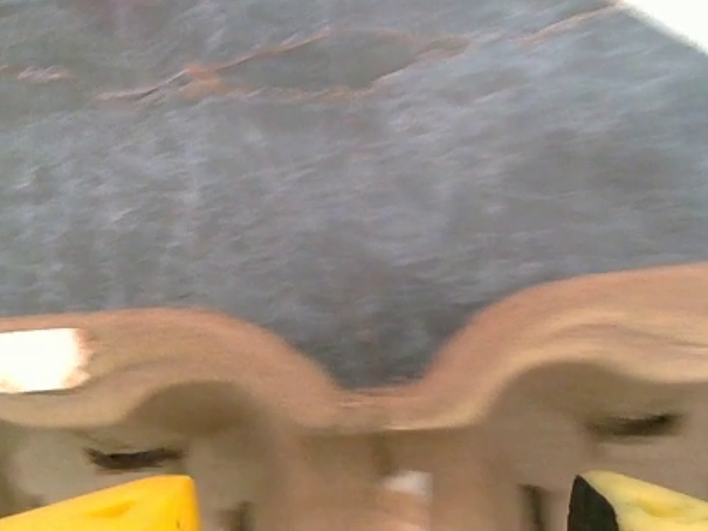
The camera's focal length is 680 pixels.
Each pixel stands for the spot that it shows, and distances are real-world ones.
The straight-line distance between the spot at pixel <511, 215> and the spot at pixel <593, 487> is 0.096 m.
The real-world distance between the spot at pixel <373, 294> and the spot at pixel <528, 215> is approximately 0.044 m.
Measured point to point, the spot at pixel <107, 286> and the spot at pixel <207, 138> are 0.046 m apart.
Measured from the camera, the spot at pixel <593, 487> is 0.084 m away.
